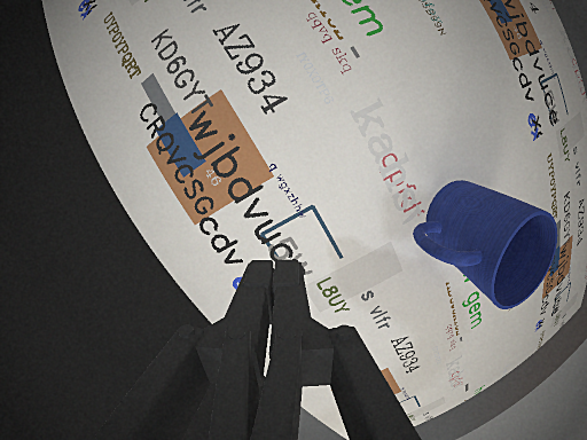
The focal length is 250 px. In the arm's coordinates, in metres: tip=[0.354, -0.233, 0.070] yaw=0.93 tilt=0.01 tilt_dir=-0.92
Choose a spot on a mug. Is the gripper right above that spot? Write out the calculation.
Mug: pixel (490, 235)
Spot straight below the gripper: (284, 207)
Error right in the picture ~ 0.141 m
Error up in the picture ~ 0.003 m
Picture right, in the arm's axes = (cos(yaw), sin(yaw)) = (cos(0.93), sin(0.93)) = (0.598, 0.802)
Picture up, in the arm's axes = (-sin(yaw), cos(yaw)) = (-0.802, 0.598)
Move = error right * picture right + error up * picture up = 0.141 * (0.598, 0.802) + 0.003 * (-0.802, 0.598) = (0.082, 0.115) m
Goal = tip + move = (0.354, -0.233) + (0.082, 0.115) = (0.436, -0.118) m
Length of the move = sqrt(0.082**2 + 0.115**2) = 0.141 m
Lined up (within 0.02 m)? 0.141 >= 0.02, so no
